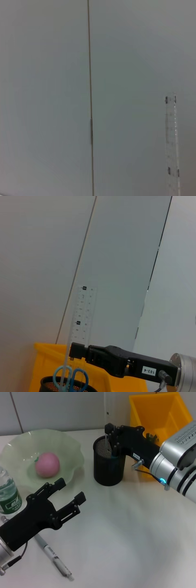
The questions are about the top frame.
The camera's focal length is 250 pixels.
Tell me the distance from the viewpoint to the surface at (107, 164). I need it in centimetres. 45.2 centimetres.
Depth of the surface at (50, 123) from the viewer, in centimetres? 53.9 centimetres or so.
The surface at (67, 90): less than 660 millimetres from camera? yes
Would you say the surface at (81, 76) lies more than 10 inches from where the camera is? yes
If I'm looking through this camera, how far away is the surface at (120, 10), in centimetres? Its depth is about 43.7 centimetres.
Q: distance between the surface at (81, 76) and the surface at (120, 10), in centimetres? Estimated: 14.3 centimetres.
